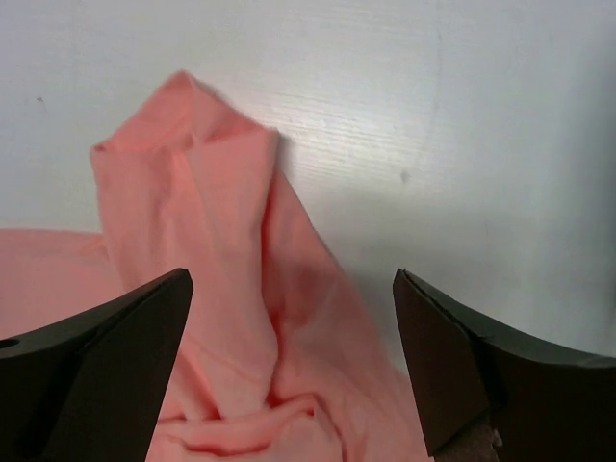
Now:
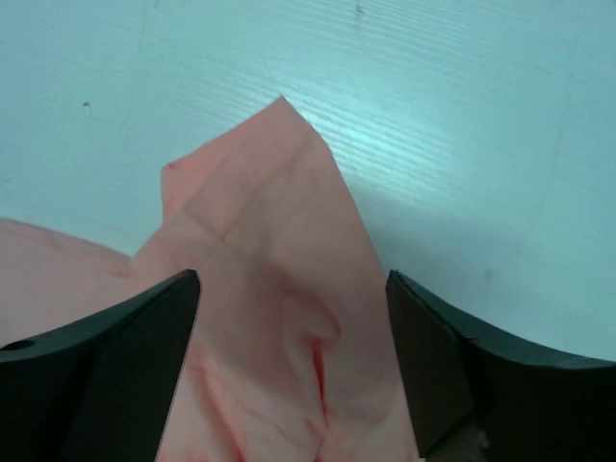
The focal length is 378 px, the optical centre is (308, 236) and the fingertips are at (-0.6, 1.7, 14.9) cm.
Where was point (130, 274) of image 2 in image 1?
[98, 251]
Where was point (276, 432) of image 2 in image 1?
[235, 374]
